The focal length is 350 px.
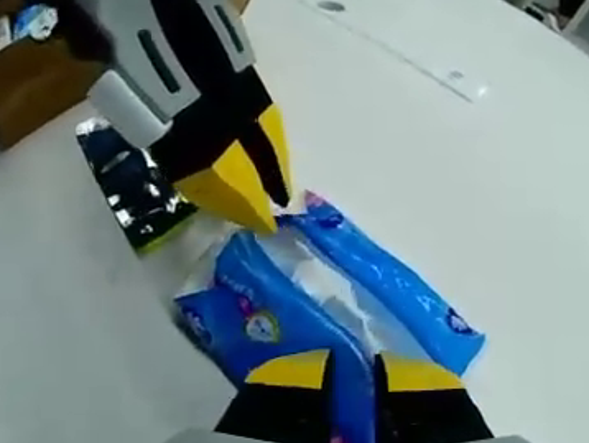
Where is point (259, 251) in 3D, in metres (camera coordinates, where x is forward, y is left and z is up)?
(0.154, 0.016, -0.013)

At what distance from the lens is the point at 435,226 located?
236mm

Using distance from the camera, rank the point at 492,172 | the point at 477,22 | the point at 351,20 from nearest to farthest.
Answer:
1. the point at 492,172
2. the point at 351,20
3. the point at 477,22

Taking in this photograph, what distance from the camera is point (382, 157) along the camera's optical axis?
0.883 ft

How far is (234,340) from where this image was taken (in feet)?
0.482

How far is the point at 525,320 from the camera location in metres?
0.196

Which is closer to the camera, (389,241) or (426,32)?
(389,241)

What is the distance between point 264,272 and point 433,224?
14.6cm

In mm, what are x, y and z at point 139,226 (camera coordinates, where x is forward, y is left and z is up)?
(214, 103, -5)

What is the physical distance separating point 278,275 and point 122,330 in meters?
0.110

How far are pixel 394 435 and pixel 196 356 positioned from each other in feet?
0.452

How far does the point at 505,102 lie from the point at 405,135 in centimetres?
17.9

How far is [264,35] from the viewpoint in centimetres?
36.6

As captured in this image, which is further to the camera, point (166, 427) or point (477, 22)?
point (477, 22)

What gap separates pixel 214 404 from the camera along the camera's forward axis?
0.163m

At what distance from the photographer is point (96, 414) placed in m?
0.149

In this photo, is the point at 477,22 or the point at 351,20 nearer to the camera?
the point at 351,20

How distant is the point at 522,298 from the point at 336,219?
6.20 inches

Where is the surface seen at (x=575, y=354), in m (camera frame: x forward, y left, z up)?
(0.179, -0.196, -0.105)

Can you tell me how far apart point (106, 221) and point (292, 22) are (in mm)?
331

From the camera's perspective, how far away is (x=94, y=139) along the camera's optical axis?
252 millimetres

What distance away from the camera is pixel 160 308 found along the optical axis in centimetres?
18.9

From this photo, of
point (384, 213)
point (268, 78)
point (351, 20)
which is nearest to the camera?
point (384, 213)
